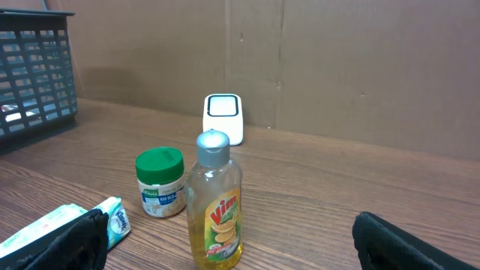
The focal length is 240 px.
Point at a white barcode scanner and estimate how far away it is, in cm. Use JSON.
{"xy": [222, 108], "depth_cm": 57.4}
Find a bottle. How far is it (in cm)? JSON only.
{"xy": [214, 181], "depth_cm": 22.8}
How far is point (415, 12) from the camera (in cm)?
44.8
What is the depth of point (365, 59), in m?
0.51
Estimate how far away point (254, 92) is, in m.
0.64
